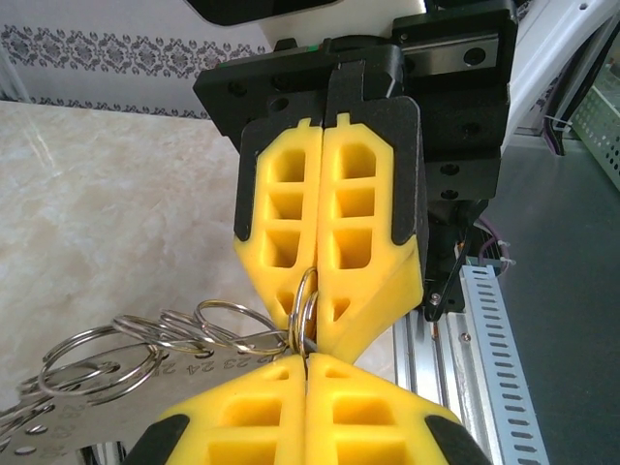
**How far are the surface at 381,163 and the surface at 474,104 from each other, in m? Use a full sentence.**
The segment joining the surface at 381,163 and the surface at 474,104 has a length of 0.049 m.

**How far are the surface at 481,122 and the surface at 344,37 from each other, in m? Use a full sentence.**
The segment joining the surface at 481,122 and the surface at 344,37 has a length of 0.055 m.

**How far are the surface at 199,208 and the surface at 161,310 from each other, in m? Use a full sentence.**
The segment joining the surface at 199,208 and the surface at 161,310 has a length of 0.161 m.

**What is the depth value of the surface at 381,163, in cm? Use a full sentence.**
The range from the camera to the surface at 381,163 is 10.0 cm.

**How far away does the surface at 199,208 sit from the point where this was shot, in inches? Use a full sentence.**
The surface at 199,208 appears at a camera distance of 20.6 in.

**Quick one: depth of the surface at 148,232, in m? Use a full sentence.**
The surface at 148,232 appears at a camera distance of 0.492 m.

